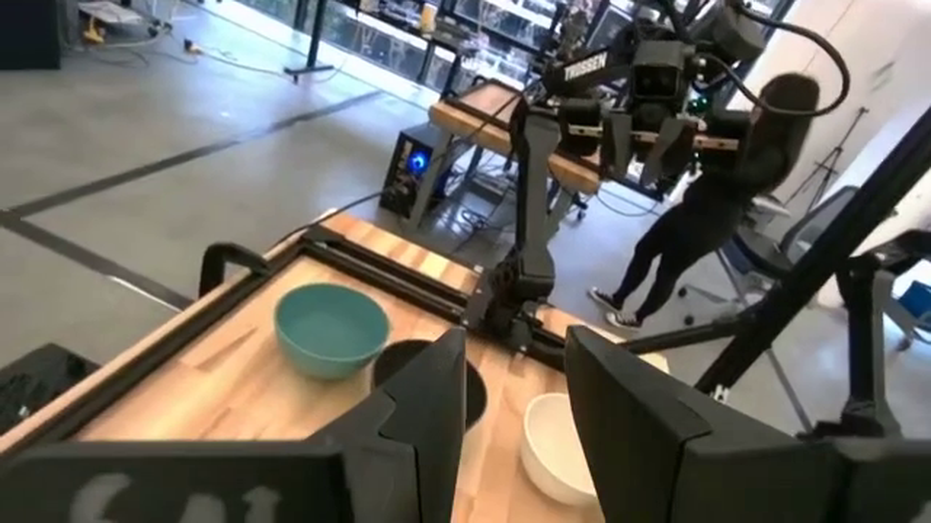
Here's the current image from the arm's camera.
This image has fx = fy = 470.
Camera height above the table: 502 millimetres
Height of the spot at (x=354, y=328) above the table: 39 millimetres
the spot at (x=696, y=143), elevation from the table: 441 millimetres
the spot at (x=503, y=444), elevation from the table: 0 millimetres
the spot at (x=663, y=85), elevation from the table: 476 millimetres
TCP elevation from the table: 435 millimetres
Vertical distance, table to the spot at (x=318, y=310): 44 millimetres
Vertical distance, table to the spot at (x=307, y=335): 27 millimetres
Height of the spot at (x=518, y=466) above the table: 0 millimetres
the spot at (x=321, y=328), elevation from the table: 28 millimetres
